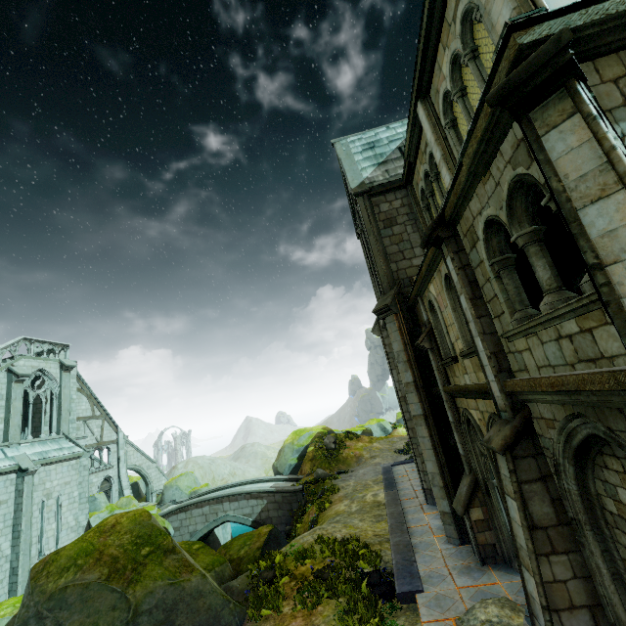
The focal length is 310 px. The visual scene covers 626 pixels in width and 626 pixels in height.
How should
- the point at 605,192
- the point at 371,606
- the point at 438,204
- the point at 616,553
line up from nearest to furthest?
1. the point at 605,192
2. the point at 616,553
3. the point at 371,606
4. the point at 438,204

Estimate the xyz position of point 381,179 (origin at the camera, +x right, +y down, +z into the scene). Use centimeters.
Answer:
(326, -632, 1481)

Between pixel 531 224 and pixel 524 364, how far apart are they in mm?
2240

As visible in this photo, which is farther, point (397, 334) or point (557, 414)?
point (397, 334)

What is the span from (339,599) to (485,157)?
11.6m

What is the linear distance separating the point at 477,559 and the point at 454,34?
46.2ft

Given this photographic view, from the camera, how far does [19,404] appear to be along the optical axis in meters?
19.1

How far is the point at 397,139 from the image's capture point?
1642cm

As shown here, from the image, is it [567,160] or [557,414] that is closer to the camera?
[567,160]

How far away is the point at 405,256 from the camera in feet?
44.4

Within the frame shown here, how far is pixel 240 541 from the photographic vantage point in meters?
14.3

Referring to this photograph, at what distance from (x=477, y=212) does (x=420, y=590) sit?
31.3ft

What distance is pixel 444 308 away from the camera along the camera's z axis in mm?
8828

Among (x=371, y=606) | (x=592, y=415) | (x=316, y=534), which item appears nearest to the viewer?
(x=592, y=415)

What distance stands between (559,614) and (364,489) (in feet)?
52.0

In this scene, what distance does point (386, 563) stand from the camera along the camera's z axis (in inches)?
409

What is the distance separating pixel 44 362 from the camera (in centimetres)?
2145

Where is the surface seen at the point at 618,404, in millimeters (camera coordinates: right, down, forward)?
(3239, 969, 3316)

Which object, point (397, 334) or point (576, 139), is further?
point (397, 334)

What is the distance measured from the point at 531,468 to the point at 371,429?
104 ft

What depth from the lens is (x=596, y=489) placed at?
15.0ft

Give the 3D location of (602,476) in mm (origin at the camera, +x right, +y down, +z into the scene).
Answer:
(4047, 2294, 4383)

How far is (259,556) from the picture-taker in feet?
40.1
